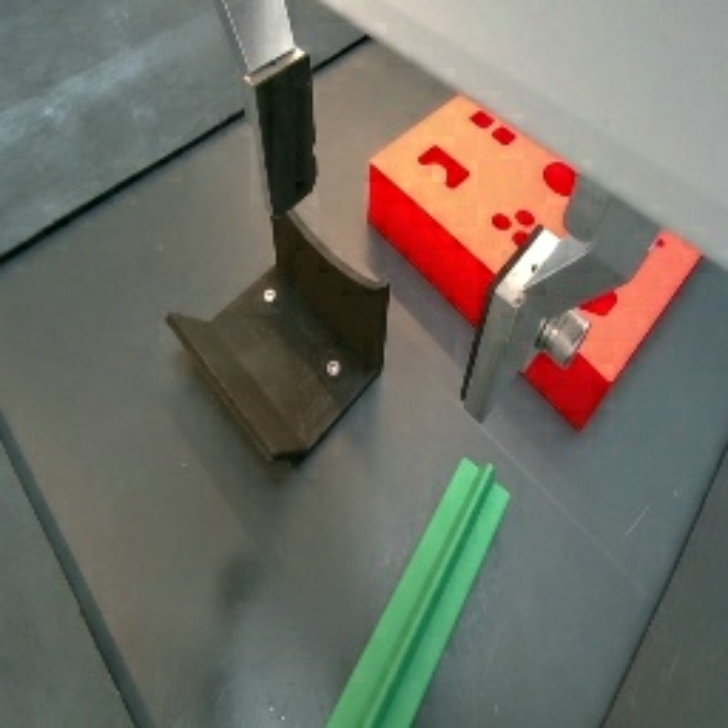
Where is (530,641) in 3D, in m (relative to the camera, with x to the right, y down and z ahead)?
(0.103, 0.123, 0.261)

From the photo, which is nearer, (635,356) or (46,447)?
(46,447)

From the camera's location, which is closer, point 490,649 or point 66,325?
point 490,649

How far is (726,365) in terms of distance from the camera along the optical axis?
353 millimetres

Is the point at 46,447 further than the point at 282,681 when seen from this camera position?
Yes

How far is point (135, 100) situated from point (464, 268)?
34.3 cm

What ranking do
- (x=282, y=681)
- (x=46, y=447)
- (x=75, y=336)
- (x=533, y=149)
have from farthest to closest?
(x=533, y=149) → (x=75, y=336) → (x=46, y=447) → (x=282, y=681)

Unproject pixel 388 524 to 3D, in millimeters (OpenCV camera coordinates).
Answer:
(21, 79, 291)

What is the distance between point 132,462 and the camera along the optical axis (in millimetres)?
307

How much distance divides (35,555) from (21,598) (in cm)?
2.4

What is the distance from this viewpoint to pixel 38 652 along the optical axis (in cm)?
22.9

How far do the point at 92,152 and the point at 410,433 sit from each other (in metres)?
0.356

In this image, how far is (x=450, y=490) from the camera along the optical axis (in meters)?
0.279

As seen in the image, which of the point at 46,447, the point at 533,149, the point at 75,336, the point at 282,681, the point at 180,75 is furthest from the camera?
the point at 180,75

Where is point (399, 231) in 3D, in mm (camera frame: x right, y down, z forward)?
(38, -87, 388)

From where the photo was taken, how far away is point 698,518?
287mm

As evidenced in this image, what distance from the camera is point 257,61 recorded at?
149mm

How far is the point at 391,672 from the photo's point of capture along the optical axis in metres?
0.223

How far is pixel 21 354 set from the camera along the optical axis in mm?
344

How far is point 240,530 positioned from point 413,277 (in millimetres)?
212

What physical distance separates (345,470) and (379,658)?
0.098 m

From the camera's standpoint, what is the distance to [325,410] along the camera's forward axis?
1.049 feet

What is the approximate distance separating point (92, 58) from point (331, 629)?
436mm
